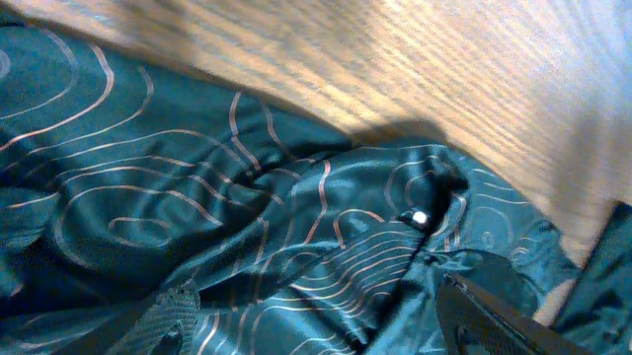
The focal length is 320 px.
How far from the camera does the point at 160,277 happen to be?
0.572ft

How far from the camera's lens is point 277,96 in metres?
0.18

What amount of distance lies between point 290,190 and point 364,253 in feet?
0.30

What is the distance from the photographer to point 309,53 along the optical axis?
0.18 m

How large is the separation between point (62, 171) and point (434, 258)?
0.855ft

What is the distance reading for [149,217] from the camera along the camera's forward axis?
0.16 meters

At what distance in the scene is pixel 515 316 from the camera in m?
0.07

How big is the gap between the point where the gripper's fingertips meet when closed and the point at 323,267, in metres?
0.14

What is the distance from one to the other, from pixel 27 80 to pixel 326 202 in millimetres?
154

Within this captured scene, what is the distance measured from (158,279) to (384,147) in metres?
0.16

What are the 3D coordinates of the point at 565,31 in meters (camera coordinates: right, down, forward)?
(0.219, -0.131, 0.282)

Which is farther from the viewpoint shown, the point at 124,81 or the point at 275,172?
the point at 275,172

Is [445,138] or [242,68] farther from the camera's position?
[445,138]

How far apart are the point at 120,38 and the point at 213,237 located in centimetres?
10.7

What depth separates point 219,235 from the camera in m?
0.18

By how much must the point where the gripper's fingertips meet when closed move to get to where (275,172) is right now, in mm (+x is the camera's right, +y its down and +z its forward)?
(-24, -37, 89)

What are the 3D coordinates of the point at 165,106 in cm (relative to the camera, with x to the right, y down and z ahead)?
(-7.4, -3.4, 15.4)

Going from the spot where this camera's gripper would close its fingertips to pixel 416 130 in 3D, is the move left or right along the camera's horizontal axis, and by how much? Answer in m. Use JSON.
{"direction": "right", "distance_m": 0.073}

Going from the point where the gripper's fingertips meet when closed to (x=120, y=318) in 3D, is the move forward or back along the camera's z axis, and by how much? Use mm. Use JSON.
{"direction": "back", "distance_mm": 29}

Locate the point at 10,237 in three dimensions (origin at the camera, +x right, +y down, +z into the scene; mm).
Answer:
(-129, 25, 133)

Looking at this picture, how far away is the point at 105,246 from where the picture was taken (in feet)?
0.52

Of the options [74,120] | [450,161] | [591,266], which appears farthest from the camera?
[591,266]

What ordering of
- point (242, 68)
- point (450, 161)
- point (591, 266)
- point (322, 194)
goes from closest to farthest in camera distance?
point (242, 68)
point (322, 194)
point (450, 161)
point (591, 266)

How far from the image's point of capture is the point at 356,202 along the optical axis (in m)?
0.21

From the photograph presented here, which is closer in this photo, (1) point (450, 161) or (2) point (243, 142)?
(2) point (243, 142)

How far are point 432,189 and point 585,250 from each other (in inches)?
14.09

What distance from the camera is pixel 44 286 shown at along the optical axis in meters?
0.15
